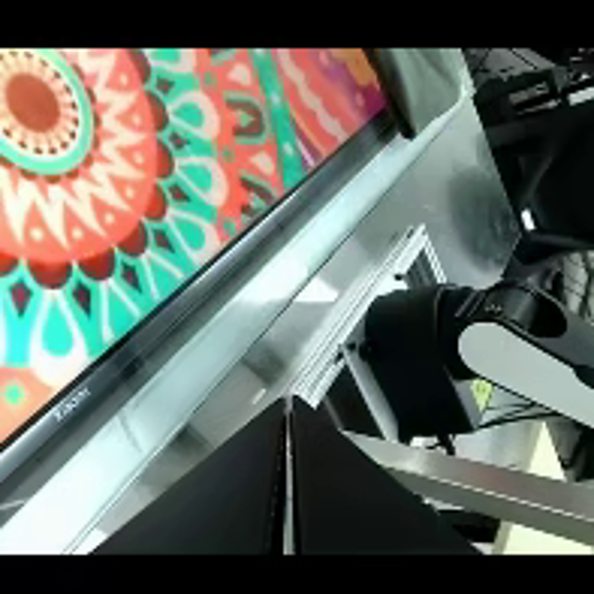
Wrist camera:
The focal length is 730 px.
The photo places pixel (x=589, y=134) at a depth of one hundred seventy-eight centimetres.
The photo places pixel (x=517, y=128) at a depth of one hundred eighty-nine centimetres.
The photo places pixel (x=318, y=369) at a depth of sixty-one centimetres.
The photo places pixel (x=137, y=318) at a depth of fifty centimetres.
